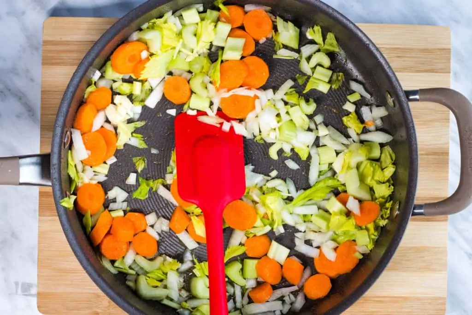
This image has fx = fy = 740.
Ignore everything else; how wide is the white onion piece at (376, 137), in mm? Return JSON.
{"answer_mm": 9}
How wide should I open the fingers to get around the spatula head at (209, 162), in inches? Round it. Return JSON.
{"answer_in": 2}
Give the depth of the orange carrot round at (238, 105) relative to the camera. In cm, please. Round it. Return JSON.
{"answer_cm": 60}
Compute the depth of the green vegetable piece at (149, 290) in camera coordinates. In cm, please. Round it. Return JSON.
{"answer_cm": 60}
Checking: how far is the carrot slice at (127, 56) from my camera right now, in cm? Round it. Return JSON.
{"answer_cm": 58}
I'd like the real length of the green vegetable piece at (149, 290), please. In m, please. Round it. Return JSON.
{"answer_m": 0.03}
